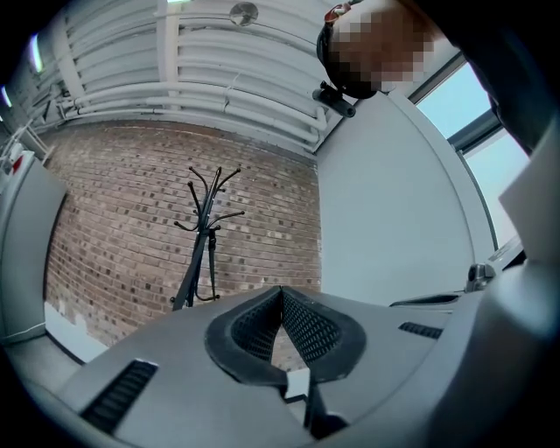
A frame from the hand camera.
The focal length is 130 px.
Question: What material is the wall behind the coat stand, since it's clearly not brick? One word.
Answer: Brick

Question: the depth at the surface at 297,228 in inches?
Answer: Close to 46.1 inches.

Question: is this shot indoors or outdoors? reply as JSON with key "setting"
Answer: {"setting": "indoors"}

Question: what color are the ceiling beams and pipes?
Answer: White

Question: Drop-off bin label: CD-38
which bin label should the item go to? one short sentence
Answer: It should go to bin CD-38.

